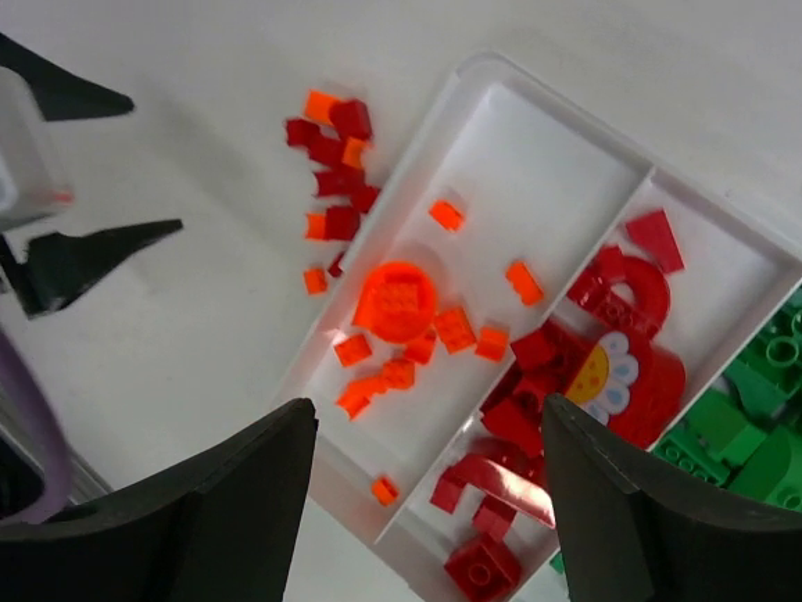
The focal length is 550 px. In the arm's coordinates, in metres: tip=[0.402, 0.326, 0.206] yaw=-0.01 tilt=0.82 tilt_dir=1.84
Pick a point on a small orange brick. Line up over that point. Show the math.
Small orange brick: at (353, 350)
Where the gripper would land: (511, 351)
Error right in the image ≈ -0.103 m
Error up in the image ≈ -0.006 m
Image right, in the arm's axes = (cos(yaw), sin(yaw)) = (cos(-0.01), sin(-0.01)) = (1.000, -0.010)
Image up, in the arm's axes = (-sin(yaw), cos(yaw)) = (0.010, 1.000)
Move = error right × image right + error up × image up = -0.103 × (1.000, -0.010) + (-0.006) × (0.010, 1.000) = (-0.103, -0.005) m
New position = tip + move = (0.402, 0.326) + (-0.103, -0.005) = (0.299, 0.321) m
Distance to move = √((-0.103)² + (-0.005)²) = 0.103 m
Lined up already (within 0.02 m)? 0.103 ≥ 0.02, so no
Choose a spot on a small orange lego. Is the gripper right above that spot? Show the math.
Small orange lego: at (451, 325)
Where the gripper would land: (511, 351)
Error right in the image ≈ -0.038 m
Error up in the image ≈ 0.010 m
Image right, in the arm's axes = (cos(yaw), sin(yaw)) = (cos(-0.01), sin(-0.01)) = (1.000, -0.010)
Image up, in the arm's axes = (-sin(yaw), cos(yaw)) = (0.010, 1.000)
Move = error right × image right + error up × image up = -0.038 × (1.000, -0.010) + 0.010 × (0.010, 1.000) = (-0.038, 0.010) m
New position = tip + move = (0.402, 0.326) + (-0.038, 0.010) = (0.364, 0.336) m
Distance to move = √((-0.038)² + 0.010²) = 0.039 m
Lined up (within 0.02 m)? 0.039 ≥ 0.02, so no
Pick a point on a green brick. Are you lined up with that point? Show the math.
Green brick: at (791, 472)
Where the gripper would land: (511, 351)
Error right in the image ≈ 0.122 m
Error up in the image ≈ -0.049 m
Image right, in the arm's axes = (cos(yaw), sin(yaw)) = (cos(-0.01), sin(-0.01)) = (1.000, -0.010)
Image up, in the arm's axes = (-sin(yaw), cos(yaw)) = (0.010, 1.000)
Move = error right × image right + error up × image up = 0.122 × (1.000, -0.010) + (-0.049) × (0.010, 1.000) = (0.122, -0.050) m
New position = tip + move = (0.402, 0.326) + (0.122, -0.050) = (0.524, 0.276) m
Distance to move = √(0.122² + (-0.050)²) = 0.132 m
Lined up (within 0.02 m)? 0.132 ≥ 0.02, so no
